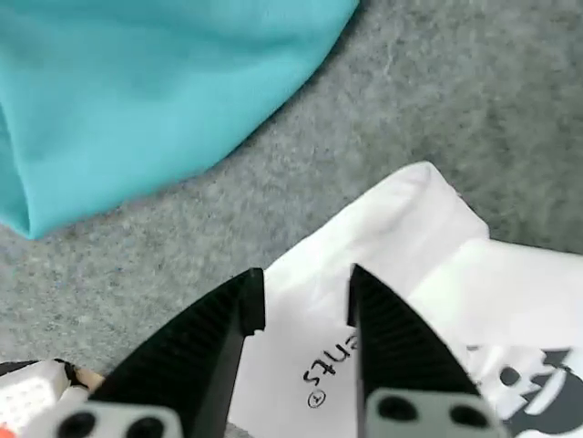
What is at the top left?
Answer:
teal fabric
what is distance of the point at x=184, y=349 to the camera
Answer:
3.7 in
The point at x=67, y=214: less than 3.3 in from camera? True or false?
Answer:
false
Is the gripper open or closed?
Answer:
partly open
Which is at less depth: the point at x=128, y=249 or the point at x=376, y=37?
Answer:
the point at x=376, y=37
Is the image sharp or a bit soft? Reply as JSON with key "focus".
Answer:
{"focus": "a bit soft"}
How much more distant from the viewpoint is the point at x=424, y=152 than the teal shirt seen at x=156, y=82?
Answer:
0.9 in
